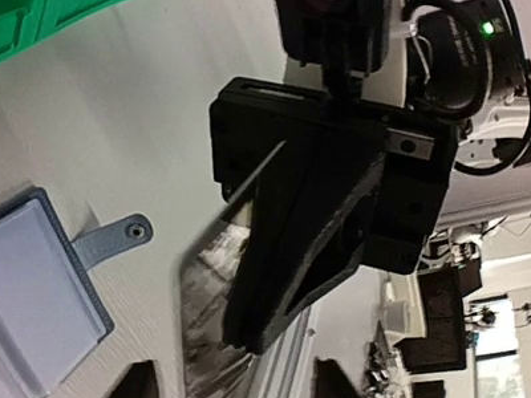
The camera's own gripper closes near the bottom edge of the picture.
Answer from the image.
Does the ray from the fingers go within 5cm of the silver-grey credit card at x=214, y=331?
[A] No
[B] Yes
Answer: [B] Yes
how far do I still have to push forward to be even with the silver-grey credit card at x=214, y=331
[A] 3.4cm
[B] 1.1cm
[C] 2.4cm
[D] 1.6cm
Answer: [A] 3.4cm
